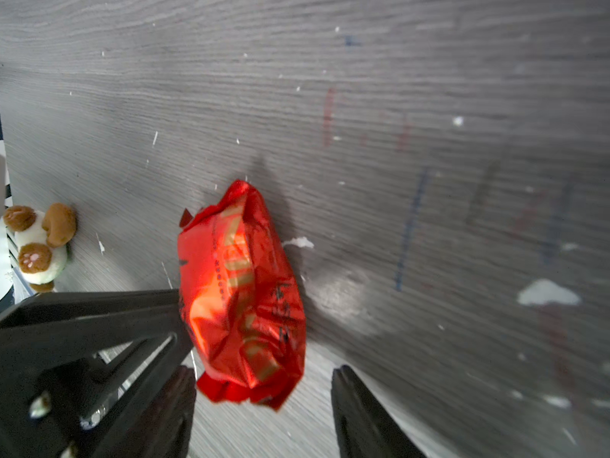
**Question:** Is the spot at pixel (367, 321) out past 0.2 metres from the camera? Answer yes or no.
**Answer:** No

